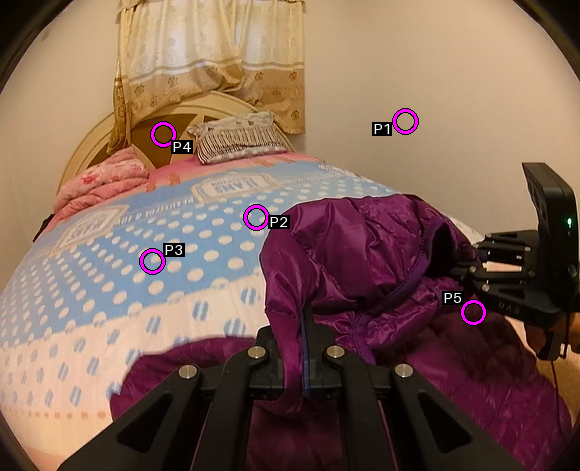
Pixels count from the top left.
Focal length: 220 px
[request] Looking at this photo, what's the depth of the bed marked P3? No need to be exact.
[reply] Approximately 376 mm.
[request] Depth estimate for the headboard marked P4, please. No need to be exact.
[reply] Approximately 1126 mm.
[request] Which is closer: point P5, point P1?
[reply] Point P5.
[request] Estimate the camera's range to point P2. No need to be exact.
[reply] Approximately 527 mm.
